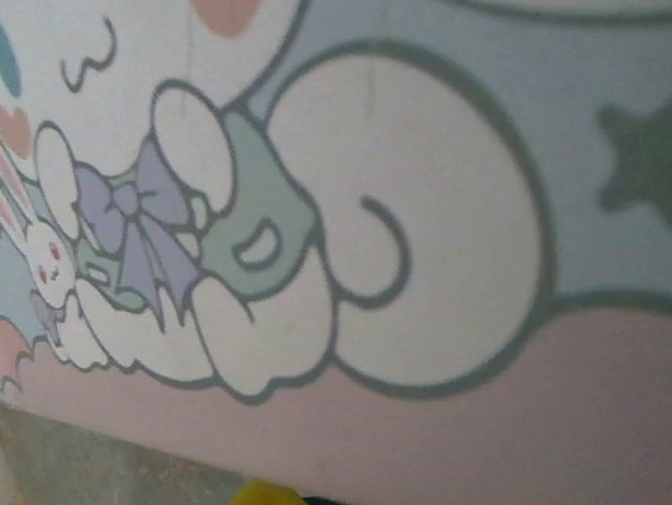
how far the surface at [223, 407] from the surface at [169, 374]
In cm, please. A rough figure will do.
1 centimetre
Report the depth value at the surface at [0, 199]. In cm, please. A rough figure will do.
8 centimetres
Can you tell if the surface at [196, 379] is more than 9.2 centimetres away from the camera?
no
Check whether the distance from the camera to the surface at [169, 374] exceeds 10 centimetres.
no
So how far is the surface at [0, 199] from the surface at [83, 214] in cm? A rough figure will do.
2 centimetres
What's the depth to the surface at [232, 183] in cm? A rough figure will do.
5 centimetres
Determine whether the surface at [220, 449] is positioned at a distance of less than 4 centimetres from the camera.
no
